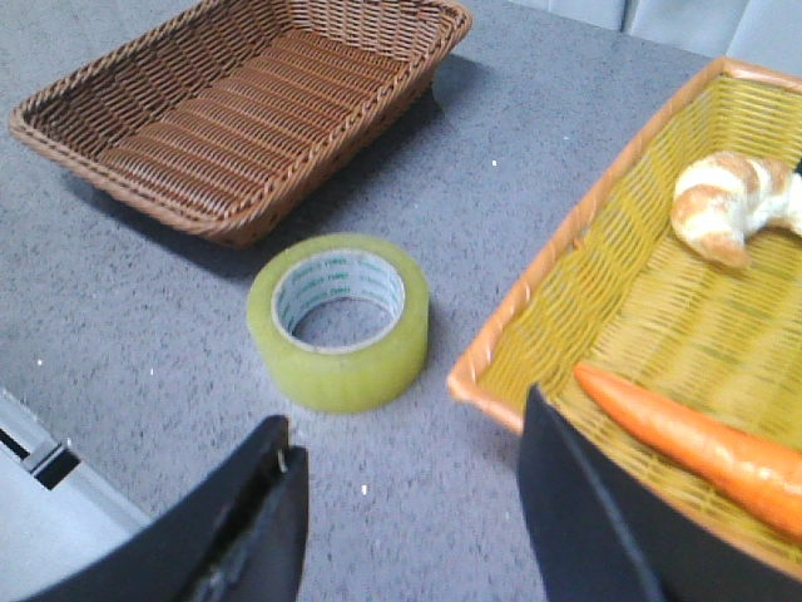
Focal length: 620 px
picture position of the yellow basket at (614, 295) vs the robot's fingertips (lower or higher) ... higher
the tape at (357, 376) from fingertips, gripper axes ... left: 27 mm, down: 100 mm, forward: 212 mm
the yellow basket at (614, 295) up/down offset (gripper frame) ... down: 77 mm
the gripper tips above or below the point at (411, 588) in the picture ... above
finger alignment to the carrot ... right: 165 mm, down: 113 mm
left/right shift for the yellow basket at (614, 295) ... right: 137 mm
